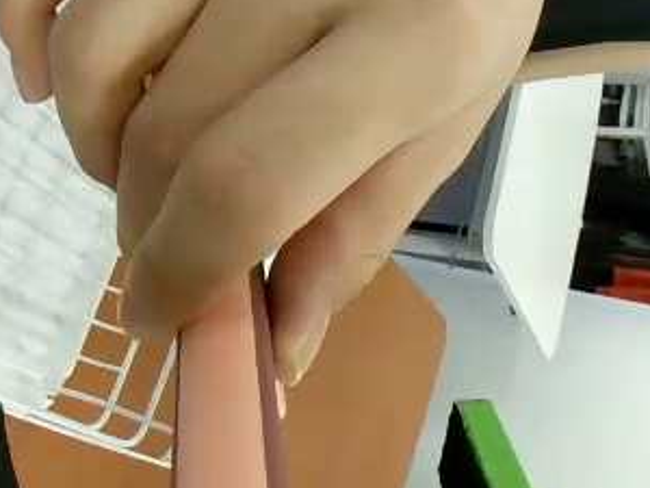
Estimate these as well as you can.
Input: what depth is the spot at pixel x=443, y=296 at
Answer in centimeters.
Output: 194.7 centimeters, roughly.
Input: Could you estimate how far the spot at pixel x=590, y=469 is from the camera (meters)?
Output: 1.635 meters or so.
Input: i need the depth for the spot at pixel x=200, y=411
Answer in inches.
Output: Estimated at 4.7 inches.
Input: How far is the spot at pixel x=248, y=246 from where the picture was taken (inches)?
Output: Depth: 5.7 inches.
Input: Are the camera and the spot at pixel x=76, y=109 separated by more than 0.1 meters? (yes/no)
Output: Yes
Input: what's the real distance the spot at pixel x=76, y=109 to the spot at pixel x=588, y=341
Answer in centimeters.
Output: Looks like 175.3 centimeters.
